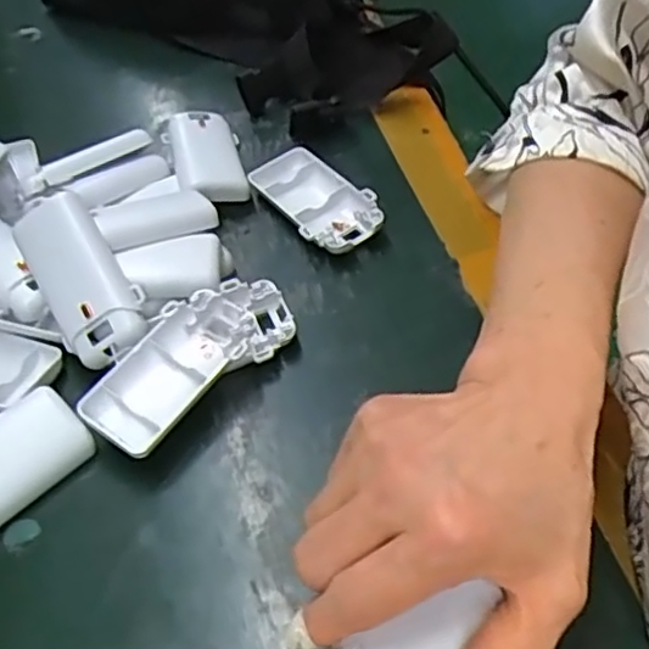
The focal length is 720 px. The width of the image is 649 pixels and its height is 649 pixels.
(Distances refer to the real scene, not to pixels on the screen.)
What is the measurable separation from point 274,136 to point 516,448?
34.7 centimetres

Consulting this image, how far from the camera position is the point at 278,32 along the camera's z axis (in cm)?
57.5

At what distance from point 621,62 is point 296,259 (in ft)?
0.674

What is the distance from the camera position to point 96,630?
30.0 cm

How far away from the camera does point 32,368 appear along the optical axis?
383 millimetres

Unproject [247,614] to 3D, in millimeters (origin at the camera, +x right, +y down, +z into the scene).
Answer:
(-32, 122, 301)

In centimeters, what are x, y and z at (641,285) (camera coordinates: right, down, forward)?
(11.3, -1.4, 25.8)

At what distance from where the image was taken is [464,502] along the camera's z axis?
0.717 feet

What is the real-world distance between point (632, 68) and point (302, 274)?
20.3cm

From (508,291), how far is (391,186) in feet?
0.626

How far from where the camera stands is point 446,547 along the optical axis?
21.4cm

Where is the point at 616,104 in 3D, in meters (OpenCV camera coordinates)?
(0.131, -0.099, 0.324)

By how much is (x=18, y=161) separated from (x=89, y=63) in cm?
17.5

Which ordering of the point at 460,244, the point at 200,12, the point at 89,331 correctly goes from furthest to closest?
the point at 200,12
the point at 460,244
the point at 89,331

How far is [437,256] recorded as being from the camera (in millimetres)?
428

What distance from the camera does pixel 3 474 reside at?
0.334 meters

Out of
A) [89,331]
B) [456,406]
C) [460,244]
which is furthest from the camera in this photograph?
[460,244]

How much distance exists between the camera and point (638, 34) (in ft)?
0.985

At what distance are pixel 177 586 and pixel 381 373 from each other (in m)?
0.145

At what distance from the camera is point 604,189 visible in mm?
310

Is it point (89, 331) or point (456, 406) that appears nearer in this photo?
point (456, 406)

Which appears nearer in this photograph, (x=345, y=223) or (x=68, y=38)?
(x=345, y=223)

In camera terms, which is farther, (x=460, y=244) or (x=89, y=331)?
(x=460, y=244)
